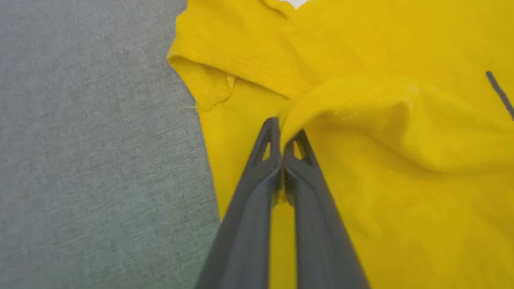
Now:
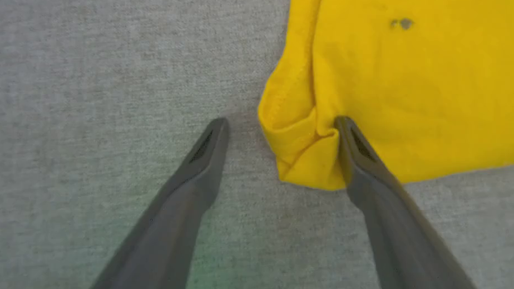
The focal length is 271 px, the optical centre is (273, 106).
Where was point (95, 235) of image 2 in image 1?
out of view
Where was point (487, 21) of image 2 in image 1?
[408, 253]
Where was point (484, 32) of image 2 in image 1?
[408, 267]
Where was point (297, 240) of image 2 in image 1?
out of view
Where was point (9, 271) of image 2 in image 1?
out of view
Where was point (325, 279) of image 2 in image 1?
out of view
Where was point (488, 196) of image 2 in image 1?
out of view
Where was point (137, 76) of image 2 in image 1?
out of view
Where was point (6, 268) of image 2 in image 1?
out of view
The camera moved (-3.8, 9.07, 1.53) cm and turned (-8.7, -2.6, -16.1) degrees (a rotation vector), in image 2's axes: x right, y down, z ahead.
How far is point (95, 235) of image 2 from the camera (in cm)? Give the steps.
Same point in image 1: out of view, so can't triangulate
Depth by eye ≈ 9.1 cm
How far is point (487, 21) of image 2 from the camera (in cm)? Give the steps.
Same point in image 1: (408, 253)
Lens distortion: small
Without the rotation = (408, 253) rotated by (8.7, 2.6, 16.1) degrees = (374, 237)
Disparity in y = 237 - 21 = 216 px
Pixels from centre = 237 - 106 = 131 px
Depth = (focal length * move down - pixels from centre * move ahead) / disparity = (271 * 9.07 - 131 * 1.53) / 216 = (2457.97 - 200.43) / 216 = 2257.54 / 216 = 10.5 cm
